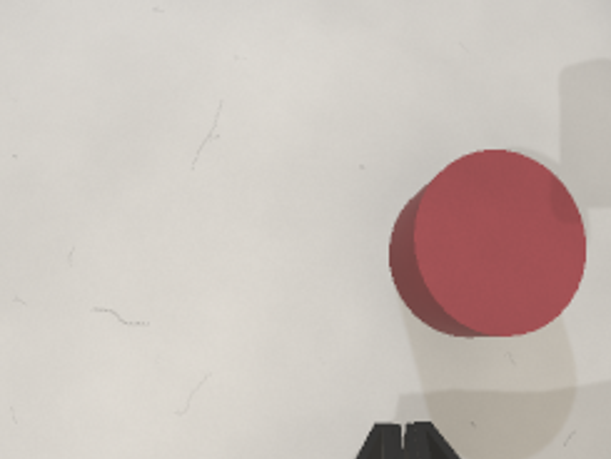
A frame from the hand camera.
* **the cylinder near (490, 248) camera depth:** 0.121 meters
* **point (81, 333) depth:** 0.135 meters
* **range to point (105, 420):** 0.132 meters
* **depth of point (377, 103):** 0.152 meters
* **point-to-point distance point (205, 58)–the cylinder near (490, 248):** 0.089 meters
